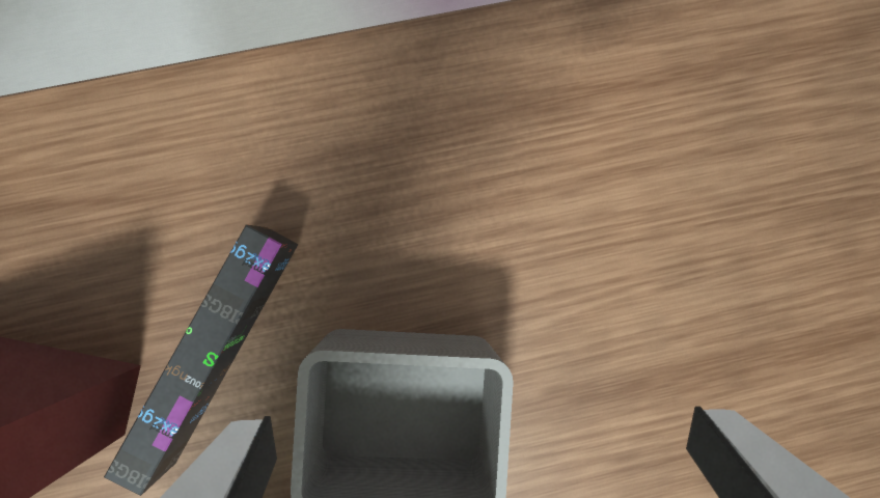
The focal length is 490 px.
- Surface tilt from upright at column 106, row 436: 0°
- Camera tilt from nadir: 3°
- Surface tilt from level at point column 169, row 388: 0°
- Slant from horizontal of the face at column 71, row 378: 90°
